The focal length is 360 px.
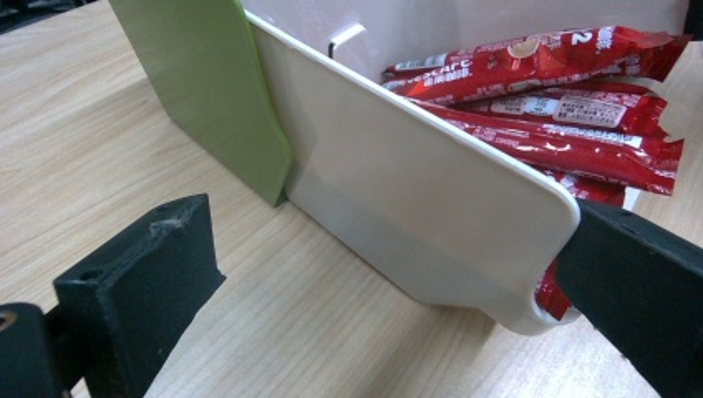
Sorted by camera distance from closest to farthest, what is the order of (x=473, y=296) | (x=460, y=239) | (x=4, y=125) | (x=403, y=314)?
(x=460, y=239) < (x=473, y=296) < (x=403, y=314) < (x=4, y=125)

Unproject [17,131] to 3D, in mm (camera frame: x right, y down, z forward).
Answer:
(-239, -48, 256)

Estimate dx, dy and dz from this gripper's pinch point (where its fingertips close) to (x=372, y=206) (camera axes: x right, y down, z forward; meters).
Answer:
(-0.002, -0.005, 0.025)

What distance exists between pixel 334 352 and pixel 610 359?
0.127 metres

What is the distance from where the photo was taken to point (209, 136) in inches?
8.50

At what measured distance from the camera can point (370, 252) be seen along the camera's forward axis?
0.178 metres

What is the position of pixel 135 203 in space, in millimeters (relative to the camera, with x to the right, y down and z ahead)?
(-133, 2, 219)

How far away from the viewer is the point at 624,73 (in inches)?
5.89

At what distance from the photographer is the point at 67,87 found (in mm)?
287

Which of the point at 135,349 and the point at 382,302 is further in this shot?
the point at 382,302

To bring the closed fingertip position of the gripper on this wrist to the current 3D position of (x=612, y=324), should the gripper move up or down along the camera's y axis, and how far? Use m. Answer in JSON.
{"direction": "down", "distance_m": 0.017}

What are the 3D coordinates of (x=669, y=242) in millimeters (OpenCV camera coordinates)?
(54, 7, 61)

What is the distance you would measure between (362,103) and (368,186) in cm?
3.7

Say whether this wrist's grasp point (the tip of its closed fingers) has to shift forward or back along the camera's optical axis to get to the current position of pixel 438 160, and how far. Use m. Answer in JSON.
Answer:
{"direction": "back", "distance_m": 0.022}

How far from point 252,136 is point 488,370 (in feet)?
0.497

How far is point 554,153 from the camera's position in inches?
5.45

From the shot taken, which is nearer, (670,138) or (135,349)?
(135,349)

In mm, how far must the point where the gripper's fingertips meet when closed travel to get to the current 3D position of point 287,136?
64

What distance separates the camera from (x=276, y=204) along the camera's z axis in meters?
0.211

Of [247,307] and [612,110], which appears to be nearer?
[612,110]

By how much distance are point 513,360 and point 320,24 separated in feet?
0.623

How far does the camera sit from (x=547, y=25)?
178 millimetres

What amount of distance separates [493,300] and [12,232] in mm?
259

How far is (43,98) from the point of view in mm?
279

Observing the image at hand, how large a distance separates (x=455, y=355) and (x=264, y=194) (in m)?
0.132

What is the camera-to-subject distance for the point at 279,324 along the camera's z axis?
0.176 meters

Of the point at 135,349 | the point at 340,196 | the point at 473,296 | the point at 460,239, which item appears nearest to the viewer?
the point at 135,349
